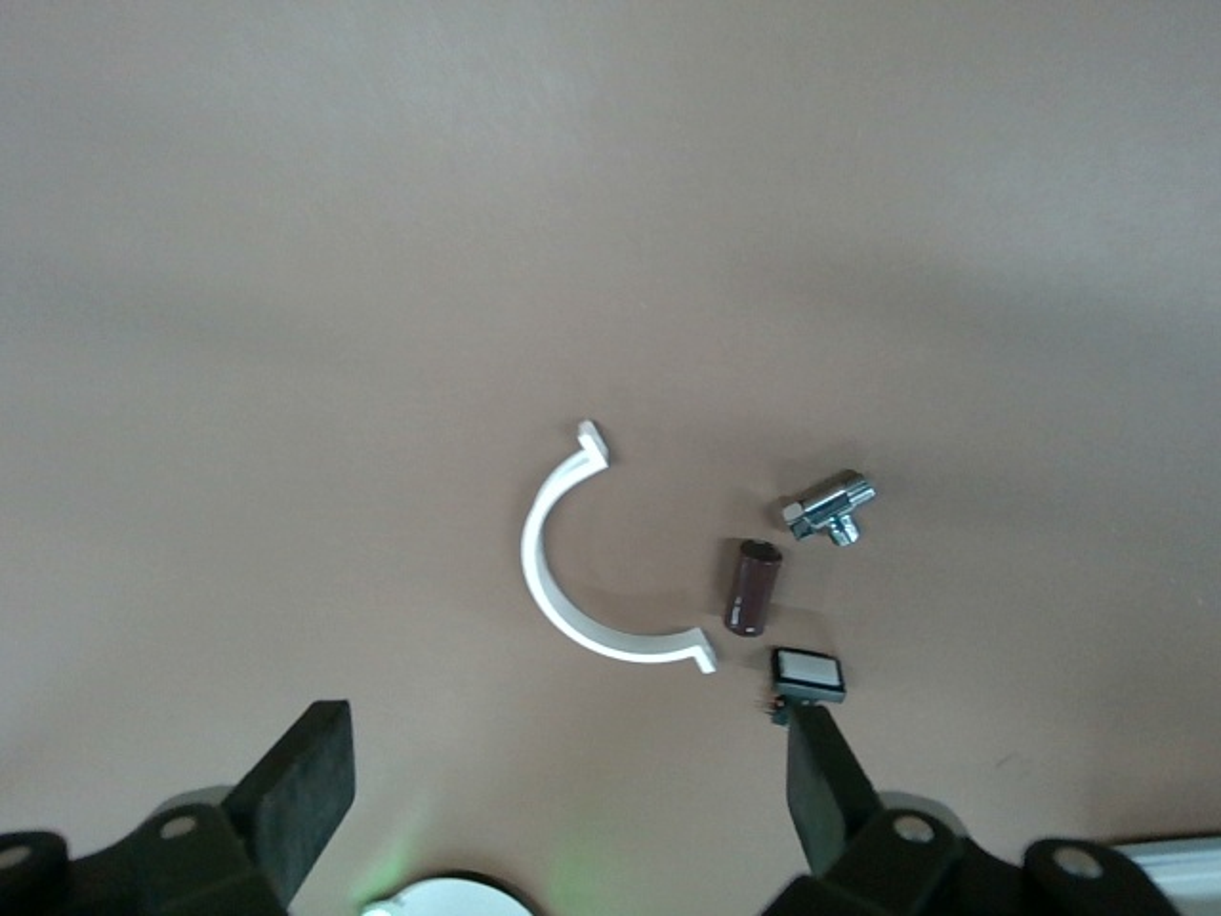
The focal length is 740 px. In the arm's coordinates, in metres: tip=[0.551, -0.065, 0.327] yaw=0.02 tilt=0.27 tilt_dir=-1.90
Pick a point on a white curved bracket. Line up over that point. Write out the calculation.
White curved bracket: pixel (651, 649)
Spot straight below the gripper: (645, 390)
Gap right in the picture ≈ 0.002 m
Gap up in the picture ≈ -0.189 m
Picture right, in the arm's axes = (cos(yaw), sin(yaw)) = (cos(0.02), sin(0.02)) = (1.000, 0.020)
Picture up, in the arm's axes = (-sin(yaw), cos(yaw)) = (-0.020, 1.000)
Move = gap right × picture right + gap up × picture up = 0.002 × (1.000, 0.020) + (-0.189) × (-0.020, 1.000) = (0.006, -0.189) m
New position = tip + move = (0.551, -0.065) + (0.006, -0.189) = (0.557, -0.254) m
Distance to move = √(0.006² + (-0.189)²) = 0.189 m
Lined up to begin with (within 0.02 m)? 0.189 ≥ 0.02, so no
